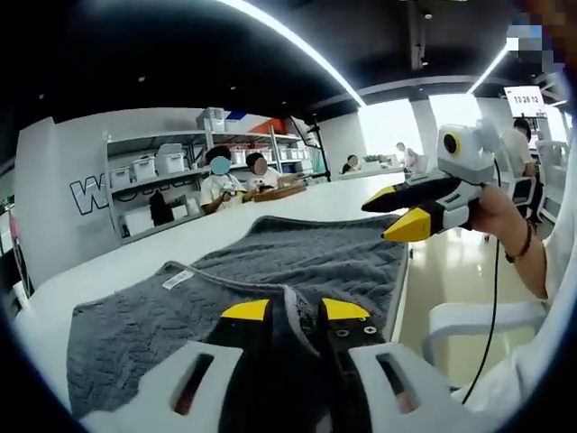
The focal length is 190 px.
Say how far the point at (420,77) is from the point at (283,129). [feet] No need to be exact. Just the number. Answer: 13
The point at (283,129) — depth, in feet? No need to be exact. Just the number. Answer: 15
Quick one: depth of the point at (420,77), in feet? No need to be exact. Just the number. Answer: 10
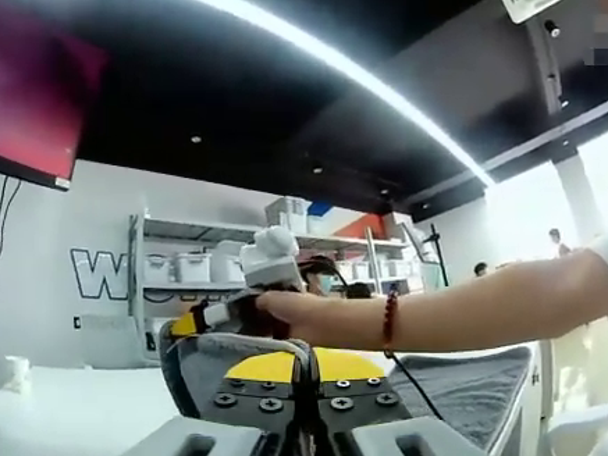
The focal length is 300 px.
Say how far the point at (472,224) is from the point at (114,63). [feet] No need to be exact. Just the number. Answer: 20
The point at (472,224) — depth, in feet? No need to be exact. Just the number. Answer: 17
Quick one: depth of the point at (326,66), in feet? No need to be exact. Just the number. Answer: 8
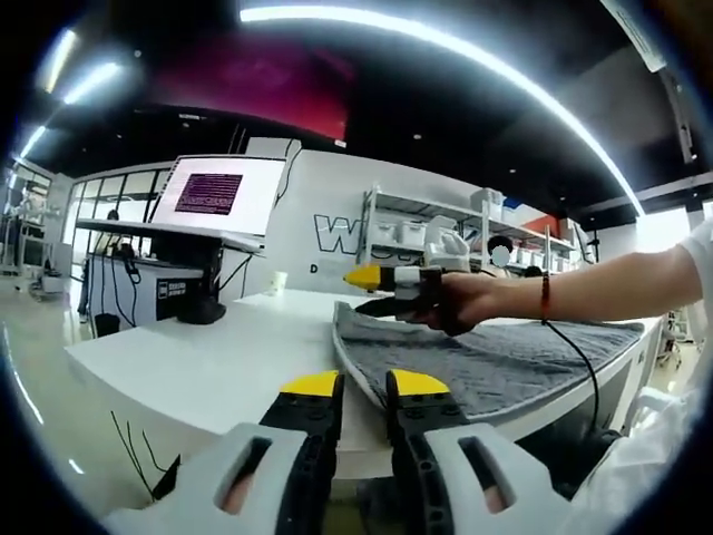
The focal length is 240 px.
Say how far the point at (231,304) is from the point at (481,220). [feet] No need to be exact. Just the number. Answer: 10
The point at (384,253) — depth, in feet? No need to be exact. Just the number. Answer: 10
Quick one: depth of the point at (554,213), in feet? No need to be exact. Just the number. Answer: 12
